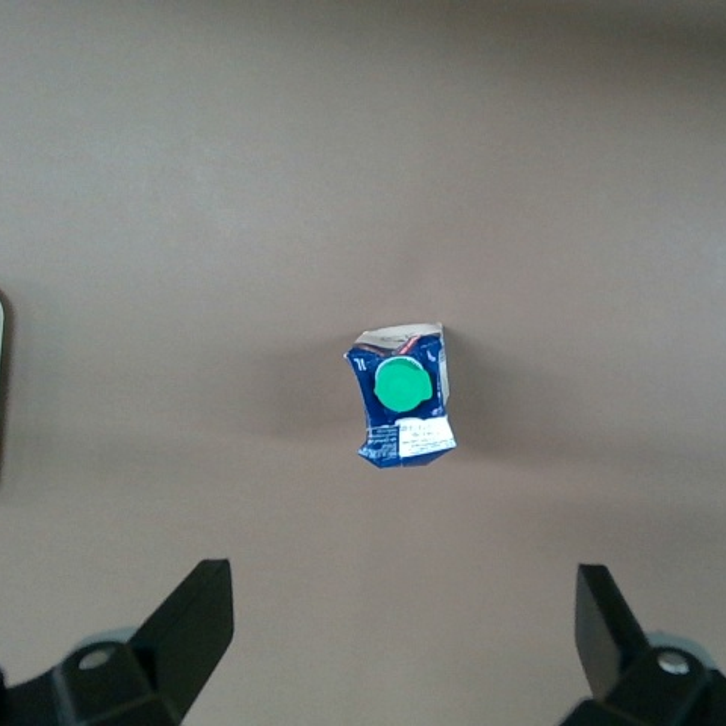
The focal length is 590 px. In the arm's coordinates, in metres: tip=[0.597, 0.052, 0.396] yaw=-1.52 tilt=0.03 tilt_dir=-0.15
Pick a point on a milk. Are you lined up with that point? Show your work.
Milk: at (401, 395)
Going straight down, the gripper lands at: (426, 434)
Gap right in the image: about -0.014 m
Gap up in the image: about 0.025 m
Image right, in the arm's axes = (cos(yaw), sin(yaw)) = (cos(-1.52), sin(-1.52)) = (0.051, -0.999)
Image up, in the arm's axes = (-sin(yaw), cos(yaw)) = (0.999, 0.051)
Move = gap right * image right + gap up * image up = -0.014 * (0.051, -0.999) + 0.025 * (0.999, 0.051) = (0.024, 0.015) m
New position = tip + move = (0.597, 0.052) + (0.024, 0.015) = (0.621, 0.067) m
Distance to move = sqrt(0.024^2 + 0.015^2) = 0.028 m
Lined up (within 0.02 m)? 0.028 >= 0.02, so no
